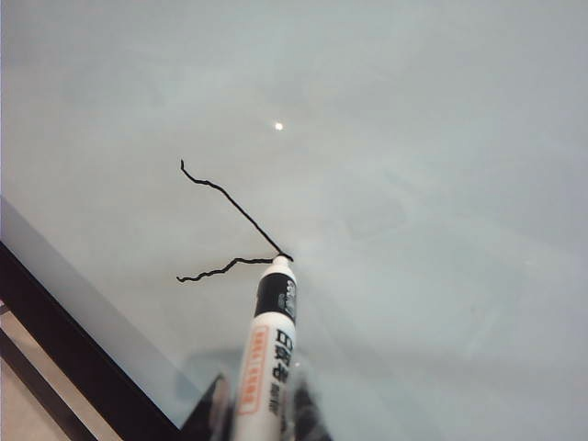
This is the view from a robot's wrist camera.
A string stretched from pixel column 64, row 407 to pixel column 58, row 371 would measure 3.4 cm.
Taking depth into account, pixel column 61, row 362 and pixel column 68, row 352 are 1.1 cm apart.
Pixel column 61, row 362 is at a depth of 39.6 cm.
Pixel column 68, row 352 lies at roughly 40.5 cm from the camera.
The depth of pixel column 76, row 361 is 40.0 cm.
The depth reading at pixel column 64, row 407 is 37.9 cm.
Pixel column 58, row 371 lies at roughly 39.3 cm from the camera.
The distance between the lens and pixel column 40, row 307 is 43.2 cm.
